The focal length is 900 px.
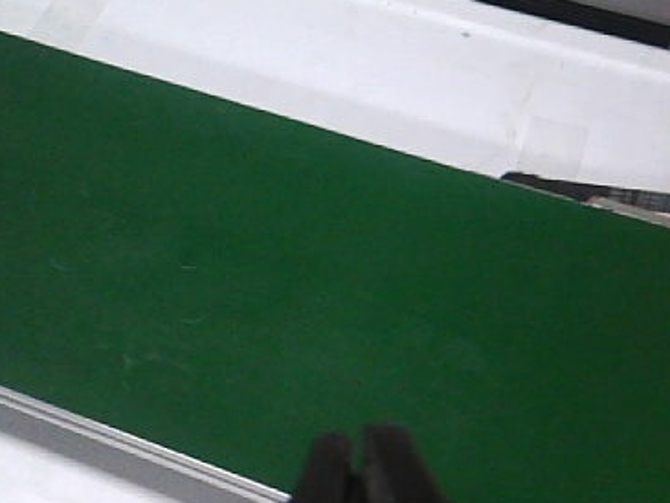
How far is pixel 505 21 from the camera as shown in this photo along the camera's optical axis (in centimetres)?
50.0

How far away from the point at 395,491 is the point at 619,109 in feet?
1.339

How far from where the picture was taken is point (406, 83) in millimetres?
479

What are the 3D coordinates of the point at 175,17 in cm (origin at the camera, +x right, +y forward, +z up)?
(-8.9, 51.0, 13.1)

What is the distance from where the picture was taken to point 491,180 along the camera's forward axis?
0.359 metres

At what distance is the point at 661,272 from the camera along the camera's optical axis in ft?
1.100

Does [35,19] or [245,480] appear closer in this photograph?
[245,480]

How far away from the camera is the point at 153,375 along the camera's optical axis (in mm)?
322

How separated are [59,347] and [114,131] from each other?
99 millimetres

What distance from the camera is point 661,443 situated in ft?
0.992

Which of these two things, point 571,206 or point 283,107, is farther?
point 283,107

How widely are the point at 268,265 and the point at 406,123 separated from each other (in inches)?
6.08

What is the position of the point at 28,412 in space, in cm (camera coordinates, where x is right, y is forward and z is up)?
(-10.8, 32.3, -5.7)

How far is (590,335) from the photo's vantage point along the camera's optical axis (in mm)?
324

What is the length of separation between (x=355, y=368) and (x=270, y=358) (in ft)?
0.100

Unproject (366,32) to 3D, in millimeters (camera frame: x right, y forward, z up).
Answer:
(17, 499, 121)

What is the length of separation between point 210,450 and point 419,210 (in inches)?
4.80

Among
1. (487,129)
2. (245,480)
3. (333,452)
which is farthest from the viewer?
(487,129)

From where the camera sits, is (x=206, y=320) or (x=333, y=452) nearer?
(x=333, y=452)

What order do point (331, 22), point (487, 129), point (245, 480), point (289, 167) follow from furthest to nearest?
point (331, 22) > point (487, 129) > point (289, 167) > point (245, 480)

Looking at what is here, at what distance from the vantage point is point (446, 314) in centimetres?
33.0

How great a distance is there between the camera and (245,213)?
0.356 meters

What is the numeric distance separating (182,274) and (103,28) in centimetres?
22.3
